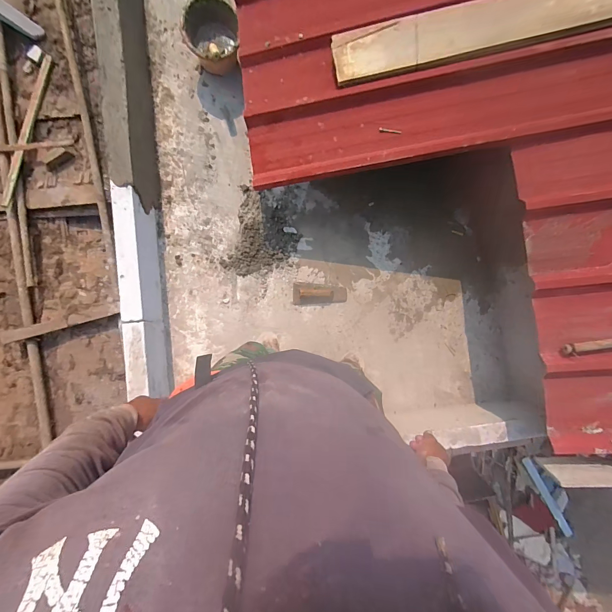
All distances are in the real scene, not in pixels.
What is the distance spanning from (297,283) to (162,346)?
2.002 feet

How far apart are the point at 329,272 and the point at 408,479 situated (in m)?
1.25

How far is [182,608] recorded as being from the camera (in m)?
0.13

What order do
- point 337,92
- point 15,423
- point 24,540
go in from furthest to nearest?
point 15,423, point 337,92, point 24,540

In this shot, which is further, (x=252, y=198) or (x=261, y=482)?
(x=252, y=198)

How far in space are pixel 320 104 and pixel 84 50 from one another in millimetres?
1779

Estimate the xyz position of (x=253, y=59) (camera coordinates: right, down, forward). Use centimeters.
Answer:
(-19.8, -93.4, 122.4)

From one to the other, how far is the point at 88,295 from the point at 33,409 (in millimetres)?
709

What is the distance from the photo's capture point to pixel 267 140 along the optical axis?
120.4cm

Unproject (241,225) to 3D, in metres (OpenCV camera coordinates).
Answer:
(-0.285, -0.353, 1.425)

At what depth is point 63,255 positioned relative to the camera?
6.161ft

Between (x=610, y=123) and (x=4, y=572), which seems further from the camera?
(x=610, y=123)

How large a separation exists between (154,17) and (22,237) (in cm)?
130.8

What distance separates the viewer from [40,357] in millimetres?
1787

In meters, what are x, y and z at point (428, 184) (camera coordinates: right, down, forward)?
(0.543, -0.541, 1.436)

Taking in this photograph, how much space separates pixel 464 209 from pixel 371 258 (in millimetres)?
481

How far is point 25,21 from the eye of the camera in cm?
182.4

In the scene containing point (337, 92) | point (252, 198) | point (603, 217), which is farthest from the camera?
point (252, 198)

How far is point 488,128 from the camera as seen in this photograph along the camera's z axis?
1033mm

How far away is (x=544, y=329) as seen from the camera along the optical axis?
1.00m

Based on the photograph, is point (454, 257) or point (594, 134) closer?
point (594, 134)

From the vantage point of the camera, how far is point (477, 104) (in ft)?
3.38

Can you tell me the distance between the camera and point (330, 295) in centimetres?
142.3
